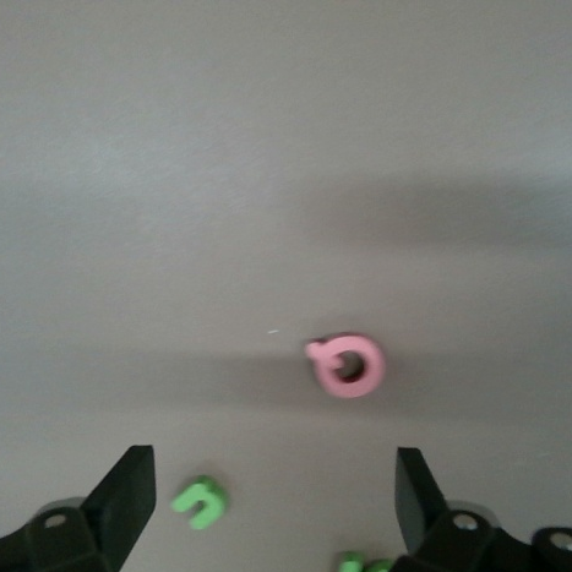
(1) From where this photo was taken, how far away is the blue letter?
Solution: I don't see any blue letter in this image.
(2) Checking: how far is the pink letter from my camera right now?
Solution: 24.5 cm.
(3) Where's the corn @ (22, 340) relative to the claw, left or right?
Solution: The camera can't see the corn from here.
